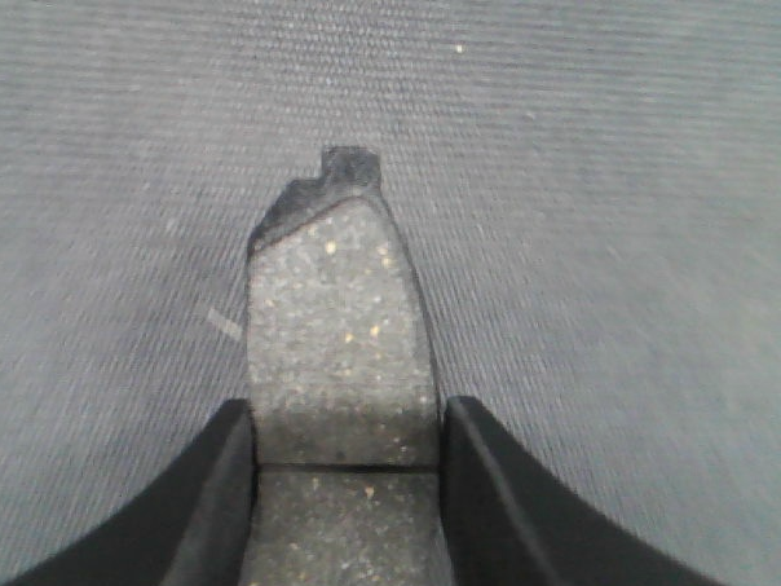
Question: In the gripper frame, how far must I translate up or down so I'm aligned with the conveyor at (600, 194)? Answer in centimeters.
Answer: Up: 3.2cm

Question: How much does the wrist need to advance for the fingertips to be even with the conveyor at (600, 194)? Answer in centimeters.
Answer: Approximately 6.1cm

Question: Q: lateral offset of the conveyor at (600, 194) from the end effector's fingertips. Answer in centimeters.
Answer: Right: 6.5cm

